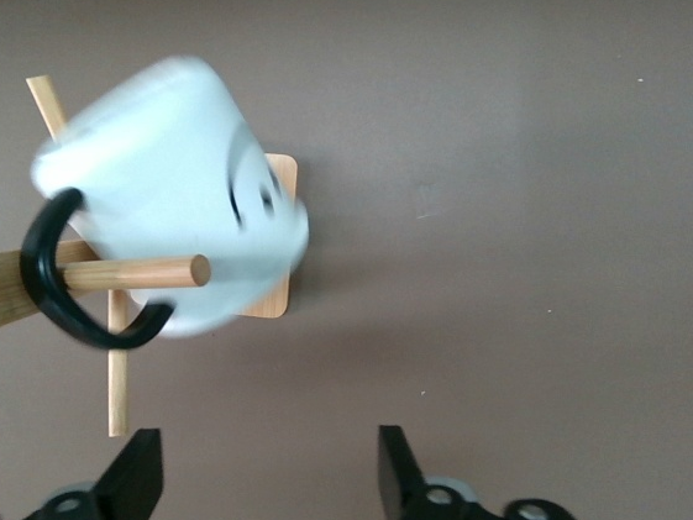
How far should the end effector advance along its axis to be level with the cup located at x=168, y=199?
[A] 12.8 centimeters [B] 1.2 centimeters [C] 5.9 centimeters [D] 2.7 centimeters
D
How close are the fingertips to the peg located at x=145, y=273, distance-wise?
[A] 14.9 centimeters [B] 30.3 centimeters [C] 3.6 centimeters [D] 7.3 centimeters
D
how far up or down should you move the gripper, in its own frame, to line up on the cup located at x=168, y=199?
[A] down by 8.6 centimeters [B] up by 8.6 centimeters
B
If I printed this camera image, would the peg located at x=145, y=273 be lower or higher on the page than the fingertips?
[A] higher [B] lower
A
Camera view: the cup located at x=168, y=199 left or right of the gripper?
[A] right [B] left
B
